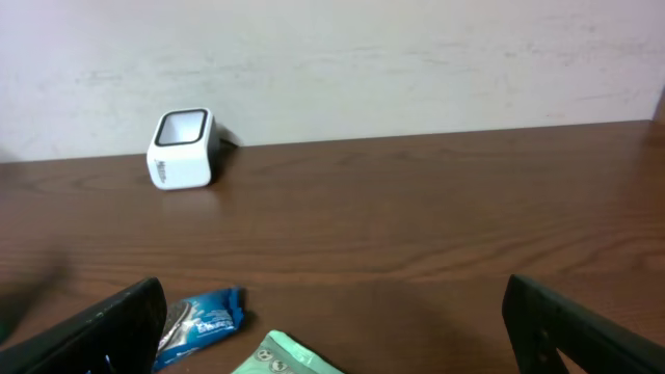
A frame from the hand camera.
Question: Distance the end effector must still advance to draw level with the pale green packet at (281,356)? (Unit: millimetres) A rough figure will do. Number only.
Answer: 100

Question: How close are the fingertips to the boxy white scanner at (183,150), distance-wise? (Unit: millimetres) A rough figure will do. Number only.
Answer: 448

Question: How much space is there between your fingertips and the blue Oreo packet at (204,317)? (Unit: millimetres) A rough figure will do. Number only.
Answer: 209

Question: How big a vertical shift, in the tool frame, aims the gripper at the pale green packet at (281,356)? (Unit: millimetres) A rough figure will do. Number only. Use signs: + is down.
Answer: 146

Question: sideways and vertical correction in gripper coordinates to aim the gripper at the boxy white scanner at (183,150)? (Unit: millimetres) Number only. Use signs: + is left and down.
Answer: (212, 83)

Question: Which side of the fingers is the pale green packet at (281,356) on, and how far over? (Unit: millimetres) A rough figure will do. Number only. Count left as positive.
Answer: 36

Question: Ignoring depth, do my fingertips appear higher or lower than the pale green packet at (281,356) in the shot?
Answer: higher

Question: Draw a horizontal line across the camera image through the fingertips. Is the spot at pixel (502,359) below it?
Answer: yes

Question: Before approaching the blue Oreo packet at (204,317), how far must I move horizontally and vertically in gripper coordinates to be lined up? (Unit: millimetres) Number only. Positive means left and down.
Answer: (100, 134)

